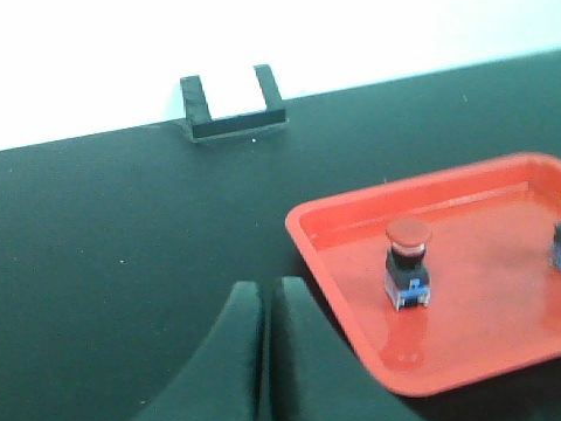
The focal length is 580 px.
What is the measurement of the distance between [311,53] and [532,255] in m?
0.506

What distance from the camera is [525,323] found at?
1.638 ft

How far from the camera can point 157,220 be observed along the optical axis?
0.675 meters

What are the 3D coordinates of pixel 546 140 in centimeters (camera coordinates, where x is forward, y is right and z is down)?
(77.6, 35.3, -9.3)

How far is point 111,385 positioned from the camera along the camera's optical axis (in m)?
0.476

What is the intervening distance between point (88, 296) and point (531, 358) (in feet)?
1.292

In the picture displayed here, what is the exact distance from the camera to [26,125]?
858mm

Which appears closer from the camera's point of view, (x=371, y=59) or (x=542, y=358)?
(x=542, y=358)

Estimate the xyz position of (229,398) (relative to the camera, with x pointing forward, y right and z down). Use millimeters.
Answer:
(75, -6, 24)

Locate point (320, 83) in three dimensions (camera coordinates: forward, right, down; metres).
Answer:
(0.965, 0.069, -0.215)

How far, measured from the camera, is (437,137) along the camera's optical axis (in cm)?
80.4

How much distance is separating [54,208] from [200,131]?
0.239 metres

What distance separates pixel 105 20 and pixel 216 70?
179mm

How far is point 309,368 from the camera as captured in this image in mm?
84

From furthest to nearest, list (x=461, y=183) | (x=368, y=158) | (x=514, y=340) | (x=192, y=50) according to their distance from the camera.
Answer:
(x=192, y=50)
(x=368, y=158)
(x=461, y=183)
(x=514, y=340)

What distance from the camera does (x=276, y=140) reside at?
2.726 feet

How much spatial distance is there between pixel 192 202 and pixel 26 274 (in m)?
0.200

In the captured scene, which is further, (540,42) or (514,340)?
(540,42)

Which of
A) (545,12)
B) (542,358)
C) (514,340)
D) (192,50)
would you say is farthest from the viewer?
(545,12)

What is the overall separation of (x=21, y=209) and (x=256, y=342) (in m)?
0.699

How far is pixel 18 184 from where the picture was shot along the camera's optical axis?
769 mm

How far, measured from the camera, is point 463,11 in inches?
38.35

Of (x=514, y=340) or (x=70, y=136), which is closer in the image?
(x=514, y=340)
